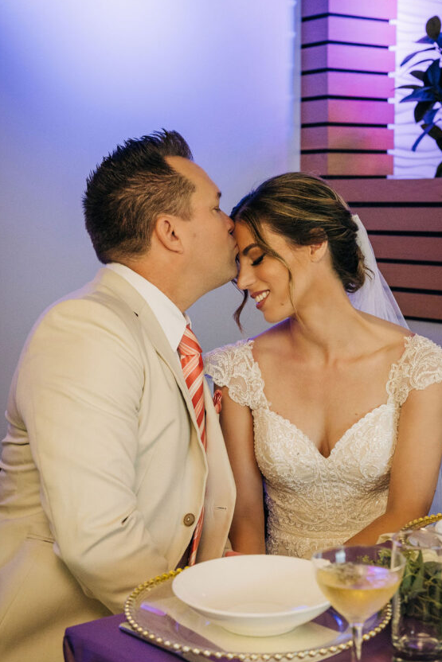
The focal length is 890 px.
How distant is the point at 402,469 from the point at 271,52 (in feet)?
10.1

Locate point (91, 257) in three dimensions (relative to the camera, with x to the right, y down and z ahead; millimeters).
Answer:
(-597, -341, 4131)

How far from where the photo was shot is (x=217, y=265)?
219cm

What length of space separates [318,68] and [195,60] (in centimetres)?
68

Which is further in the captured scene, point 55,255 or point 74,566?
point 55,255

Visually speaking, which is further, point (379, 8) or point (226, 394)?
point (379, 8)

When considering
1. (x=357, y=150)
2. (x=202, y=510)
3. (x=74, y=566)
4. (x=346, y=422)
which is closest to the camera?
(x=74, y=566)

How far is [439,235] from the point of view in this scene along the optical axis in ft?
14.4

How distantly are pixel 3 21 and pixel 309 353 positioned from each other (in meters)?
2.20

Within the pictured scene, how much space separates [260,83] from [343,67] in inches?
17.5

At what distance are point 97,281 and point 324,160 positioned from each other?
2.91m

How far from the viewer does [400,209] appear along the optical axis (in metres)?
4.53

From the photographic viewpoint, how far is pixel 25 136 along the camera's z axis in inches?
154

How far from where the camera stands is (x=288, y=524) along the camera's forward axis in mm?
2502

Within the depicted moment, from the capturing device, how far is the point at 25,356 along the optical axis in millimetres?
1840

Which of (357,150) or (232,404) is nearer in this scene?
(232,404)

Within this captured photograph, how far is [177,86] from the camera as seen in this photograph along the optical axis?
174 inches

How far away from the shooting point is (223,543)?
204 centimetres

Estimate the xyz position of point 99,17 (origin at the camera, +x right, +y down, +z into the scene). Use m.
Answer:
(-0.55, -1.43, 4.11)

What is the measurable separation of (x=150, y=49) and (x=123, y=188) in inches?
96.3

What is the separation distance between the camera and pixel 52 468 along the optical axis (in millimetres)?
1679

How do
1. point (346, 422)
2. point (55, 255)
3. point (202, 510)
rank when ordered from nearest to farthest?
point (202, 510), point (346, 422), point (55, 255)

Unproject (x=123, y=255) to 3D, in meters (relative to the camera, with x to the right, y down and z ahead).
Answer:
(-0.23, -0.18, 2.12)
